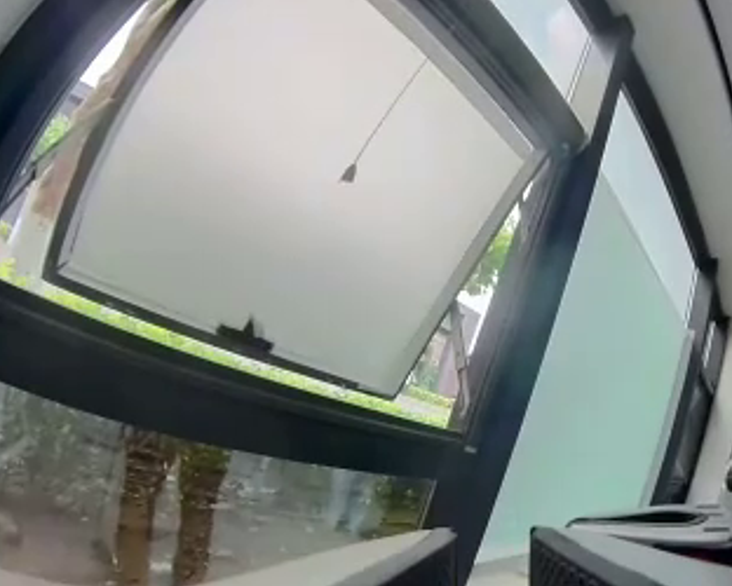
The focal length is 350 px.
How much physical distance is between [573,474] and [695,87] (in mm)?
1636

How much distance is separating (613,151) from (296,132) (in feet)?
3.678

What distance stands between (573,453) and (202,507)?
3.646ft

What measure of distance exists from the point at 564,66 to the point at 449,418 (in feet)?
3.810

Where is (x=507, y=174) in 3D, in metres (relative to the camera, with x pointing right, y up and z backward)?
(0.355, 0.327, -0.886)

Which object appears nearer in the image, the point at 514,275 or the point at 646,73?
the point at 514,275

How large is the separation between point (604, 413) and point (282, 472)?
1148 mm

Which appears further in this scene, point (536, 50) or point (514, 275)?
point (536, 50)

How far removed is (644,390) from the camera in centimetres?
126.2

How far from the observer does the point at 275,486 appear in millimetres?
677

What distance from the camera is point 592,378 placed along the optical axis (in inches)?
40.49

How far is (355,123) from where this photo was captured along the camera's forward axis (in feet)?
2.436

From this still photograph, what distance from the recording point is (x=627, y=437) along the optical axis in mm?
1207

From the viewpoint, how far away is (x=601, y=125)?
0.799 meters

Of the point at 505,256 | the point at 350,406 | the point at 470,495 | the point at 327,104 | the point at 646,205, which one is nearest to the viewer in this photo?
the point at 350,406

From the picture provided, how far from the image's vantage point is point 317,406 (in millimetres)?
508

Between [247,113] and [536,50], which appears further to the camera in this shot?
[536,50]

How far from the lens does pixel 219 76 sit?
2.096 ft

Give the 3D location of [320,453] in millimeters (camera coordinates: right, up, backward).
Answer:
(-78, -234, -511)

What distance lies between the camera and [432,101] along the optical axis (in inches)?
30.50

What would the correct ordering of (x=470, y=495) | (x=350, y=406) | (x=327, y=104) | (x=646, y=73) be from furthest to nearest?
(x=646, y=73) > (x=327, y=104) > (x=470, y=495) > (x=350, y=406)

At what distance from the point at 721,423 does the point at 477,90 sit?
2.981 m

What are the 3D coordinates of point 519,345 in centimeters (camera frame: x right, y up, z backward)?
(31.0, -10.4, -67.4)
